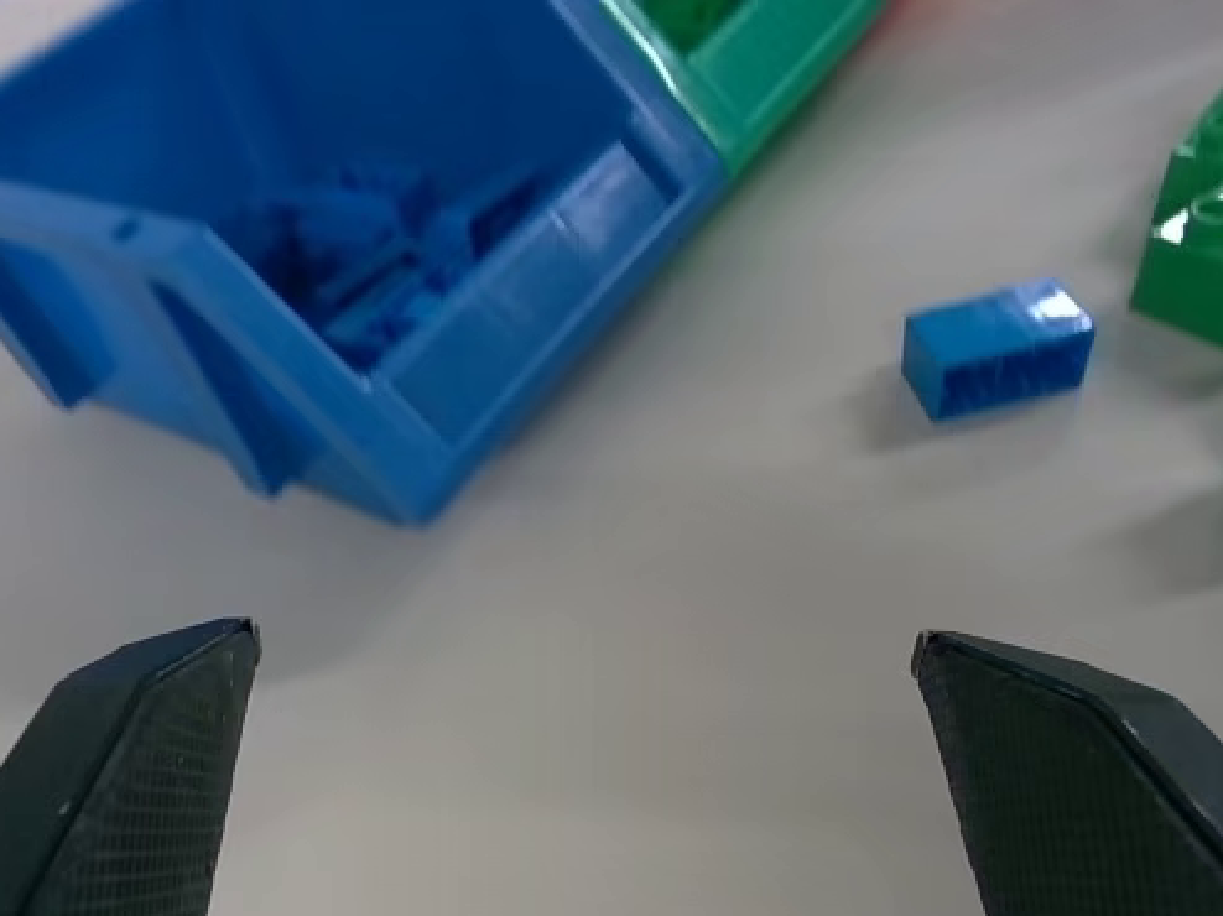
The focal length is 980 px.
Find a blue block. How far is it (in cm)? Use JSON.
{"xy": [1011, 345], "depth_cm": 19.6}
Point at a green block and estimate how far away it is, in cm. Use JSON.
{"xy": [736, 60], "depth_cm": 24.0}
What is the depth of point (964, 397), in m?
0.204
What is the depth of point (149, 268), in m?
0.177
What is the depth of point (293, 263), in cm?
28.0
